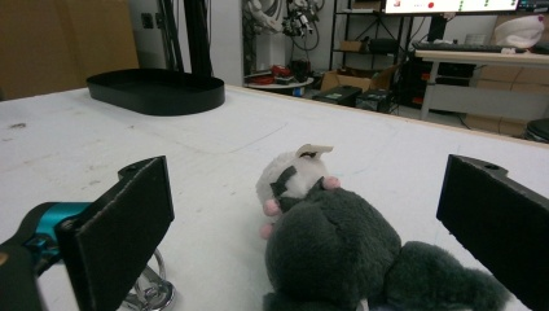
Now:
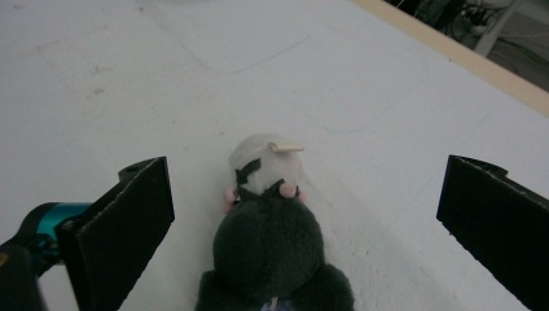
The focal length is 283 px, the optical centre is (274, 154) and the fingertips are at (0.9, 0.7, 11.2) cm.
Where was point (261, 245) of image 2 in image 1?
[330, 224]
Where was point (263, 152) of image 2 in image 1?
[293, 161]
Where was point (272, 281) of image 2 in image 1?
[359, 260]
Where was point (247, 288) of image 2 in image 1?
[332, 279]
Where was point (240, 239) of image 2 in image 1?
[304, 226]
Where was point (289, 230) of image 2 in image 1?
[353, 204]
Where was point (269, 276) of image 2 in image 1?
[354, 252]
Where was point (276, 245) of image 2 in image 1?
[347, 218]
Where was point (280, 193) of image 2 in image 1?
[324, 187]
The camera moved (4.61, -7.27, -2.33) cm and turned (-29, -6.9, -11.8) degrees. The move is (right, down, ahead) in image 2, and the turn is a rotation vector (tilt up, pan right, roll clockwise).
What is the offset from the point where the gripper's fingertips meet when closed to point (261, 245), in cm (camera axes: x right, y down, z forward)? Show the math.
In image 1: (330, 224)
Lens distortion: small
Without the rotation = (330, 224) rotated by (29, 6.9, 11.8) degrees = (366, 93)
Disparity in y = 93 - 245 = -152 px
Pixels from centre = 93 - 154 = -61 px
Depth = (focal length * move down - pixels from centre * move ahead) / disparity = (283 * (-7.27) - (-61) * (-2.33)) / (-152) = (-2057.41 - 142.13) / (-152) = -2199.54 / (-152) = 14.5 cm
Right of the camera = (x - centre x) * depth / focal length = (261 - 274) * 14.5 / 283 = -0.7 cm
Down from the camera = (y - centre y) * depth / focal length = (245 - 154) * 14.5 / 283 = 4.7 cm
Offset = (right, down, depth) - fingertips = (-0.7, 4.7, 14.5) - (0.9, 0.7, 11.2) = (-1.6, 4.0, 3.3) cm
Is that point where the fingertips would close? no
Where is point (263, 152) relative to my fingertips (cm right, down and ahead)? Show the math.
In image 1: (293, 161)
Lens distortion: small
Without the rotation = (293, 161) rotated by (29, 6.9, 11.8) degrees = (347, 15)
Disparity in y = 15 - 152 = -137 px
Pixels from centre = 15 - 154 = -139 px
Depth = (focal length * move down - pixels from centre * move ahead) / disparity = (283 * (-7.27) - (-139) * (-2.33)) / (-137) = (-2057.41 - 323.87) / (-137) = -2381.28 / (-137) = 17.4 cm
Right of the camera = (x - centre x) * depth / focal length = (263 - 274) * 17.4 / 283 = -0.7 cm
Down from the camera = (y - centre y) * depth / focal length = (152 - 154) * 17.4 / 283 = -0.1 cm
Offset = (right, down, depth) - fingertips = (-0.7, -0.1, 17.4) - (0.9, 0.7, 11.2) = (-1.6, -0.8, 6.2) cm
Is that point where the fingertips would close? no
